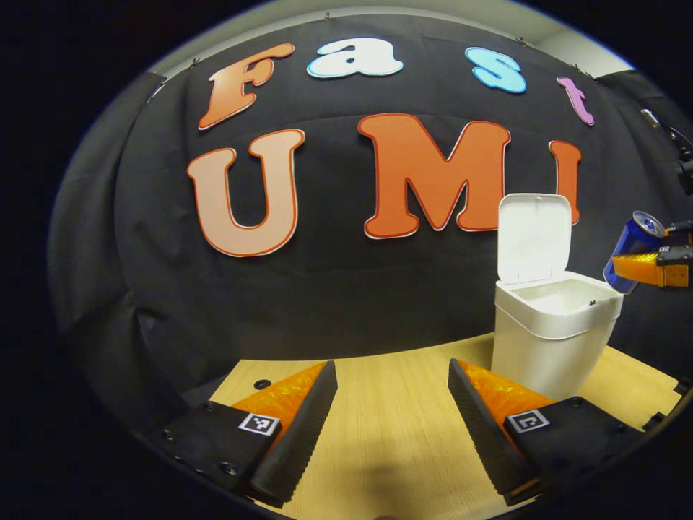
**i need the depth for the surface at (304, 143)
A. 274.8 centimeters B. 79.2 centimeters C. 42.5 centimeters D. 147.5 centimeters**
C

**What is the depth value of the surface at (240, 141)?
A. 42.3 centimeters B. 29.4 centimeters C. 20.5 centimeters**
A

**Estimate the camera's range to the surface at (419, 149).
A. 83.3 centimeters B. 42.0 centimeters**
B

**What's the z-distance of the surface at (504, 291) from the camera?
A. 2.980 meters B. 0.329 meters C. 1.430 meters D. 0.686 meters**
B

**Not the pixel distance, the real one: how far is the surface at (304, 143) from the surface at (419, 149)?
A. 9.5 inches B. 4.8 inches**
A

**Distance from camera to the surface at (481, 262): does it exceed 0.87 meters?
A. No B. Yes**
A

